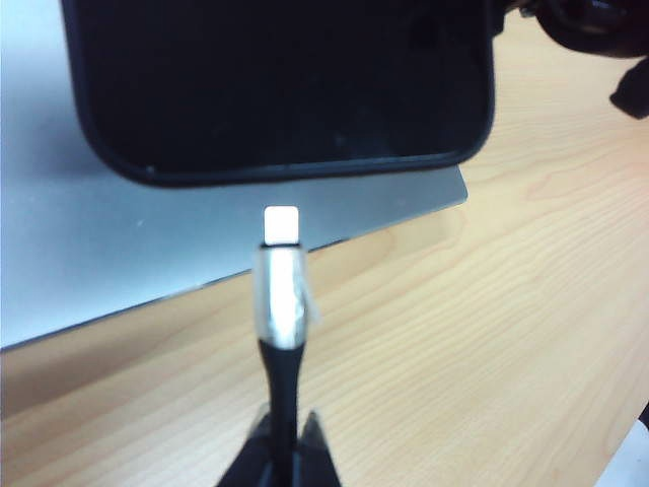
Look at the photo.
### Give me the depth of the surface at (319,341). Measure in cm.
around 19.8 centimetres

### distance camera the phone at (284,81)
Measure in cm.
around 7.9 centimetres

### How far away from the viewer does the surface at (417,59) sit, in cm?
around 8.9 centimetres

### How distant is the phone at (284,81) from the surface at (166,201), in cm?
around 8.7 centimetres

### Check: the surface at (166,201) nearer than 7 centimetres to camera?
no

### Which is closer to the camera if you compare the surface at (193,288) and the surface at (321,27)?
the surface at (321,27)

